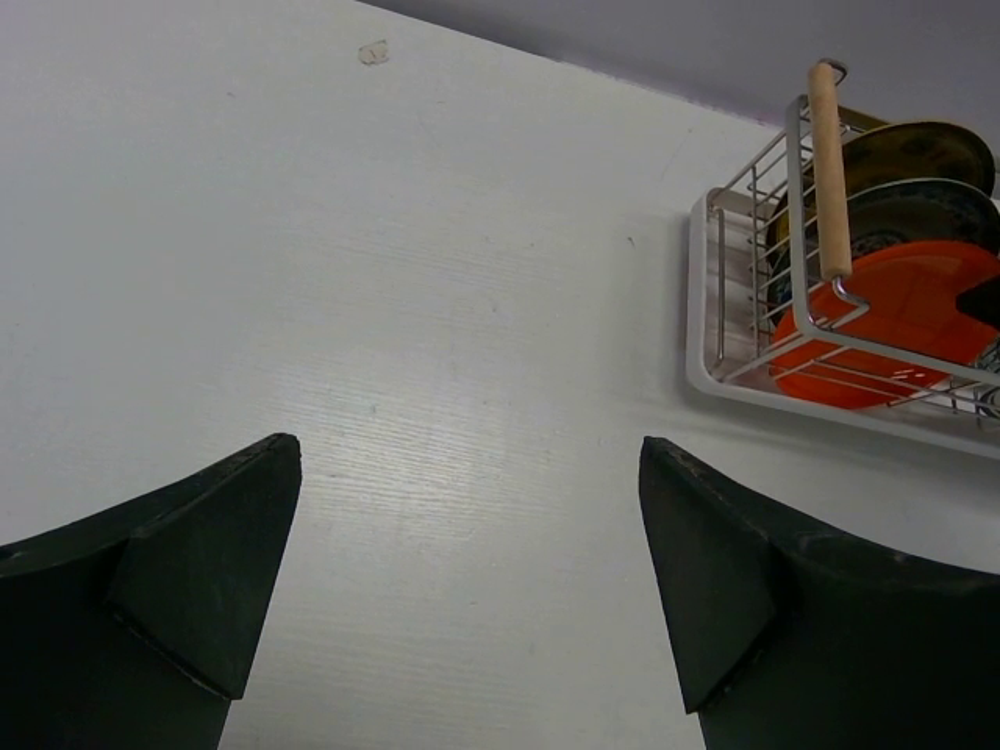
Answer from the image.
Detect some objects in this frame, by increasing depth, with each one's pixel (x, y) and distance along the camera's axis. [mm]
1. orange plate: [911, 289]; 392 mm
2. white dish rack: [735, 333]; 472 mm

